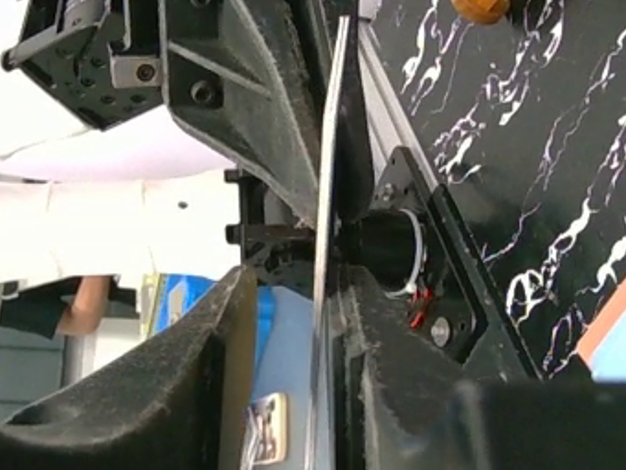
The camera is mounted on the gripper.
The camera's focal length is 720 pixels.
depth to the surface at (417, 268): 20 in
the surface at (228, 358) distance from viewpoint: 4 in
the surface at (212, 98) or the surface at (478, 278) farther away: the surface at (478, 278)
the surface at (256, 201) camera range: 19 in
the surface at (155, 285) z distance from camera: 45 in
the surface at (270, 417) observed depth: 32 in
